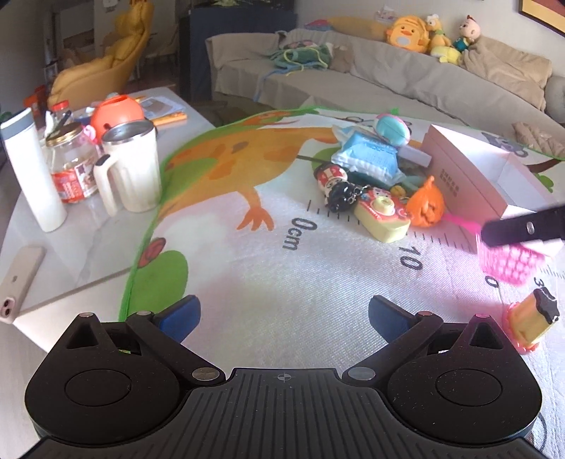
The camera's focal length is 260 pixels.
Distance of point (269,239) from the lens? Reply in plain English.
The distance between the lens and point (269,239) is 21.6 cm.
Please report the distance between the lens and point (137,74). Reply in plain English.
The distance between the lens and point (137,74) is 288.0 cm.
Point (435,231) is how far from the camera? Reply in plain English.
The depth of point (435,231) is 24.8 cm.
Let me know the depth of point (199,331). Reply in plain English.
Measured from the camera, point (199,331) is 15.5 cm away.
